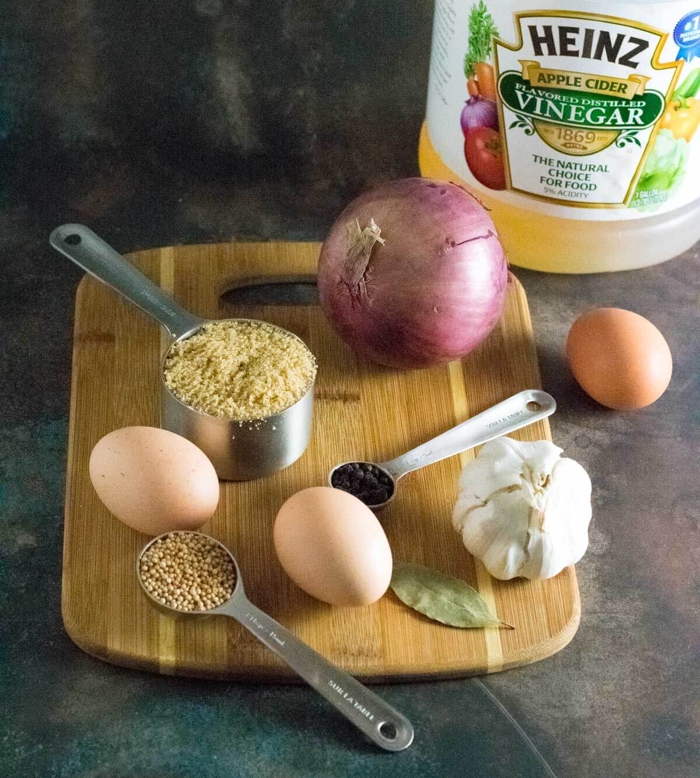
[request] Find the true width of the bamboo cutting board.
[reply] 19.8 cm.
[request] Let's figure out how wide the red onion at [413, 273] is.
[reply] 8.8 cm.
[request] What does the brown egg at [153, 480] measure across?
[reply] 4.3 cm.
